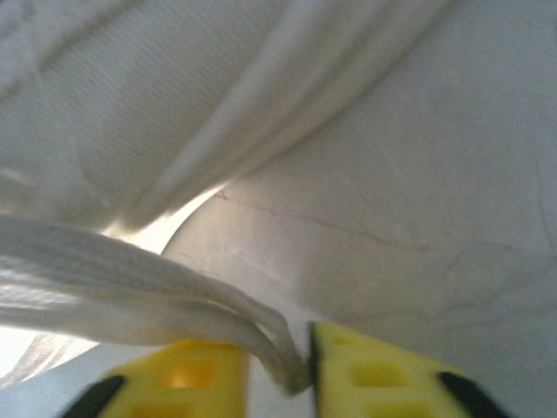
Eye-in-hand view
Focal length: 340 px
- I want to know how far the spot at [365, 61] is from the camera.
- Approximately 8.4 cm
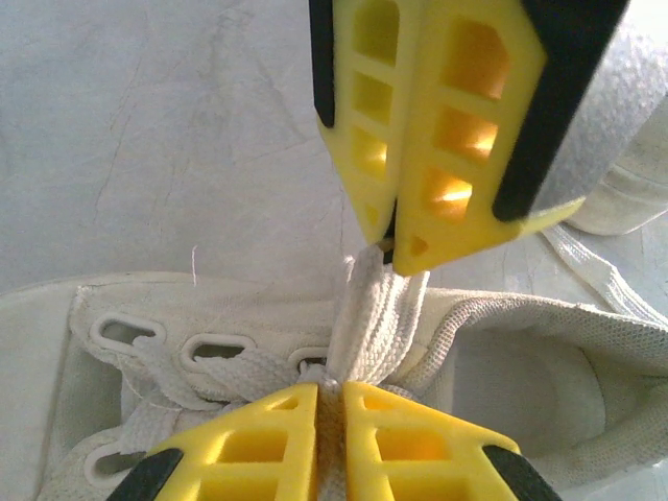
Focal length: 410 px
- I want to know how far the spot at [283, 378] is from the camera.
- Approximately 10.8 cm
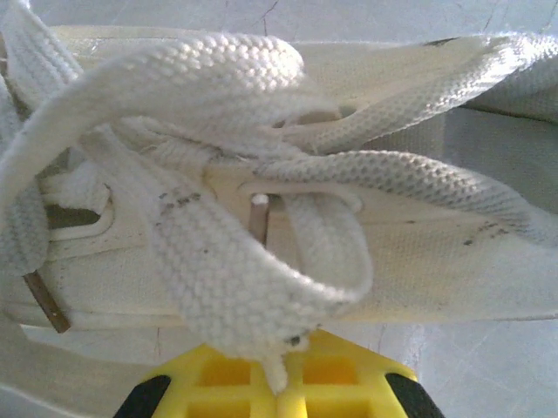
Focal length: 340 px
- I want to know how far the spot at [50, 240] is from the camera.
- Approximately 8.7 cm
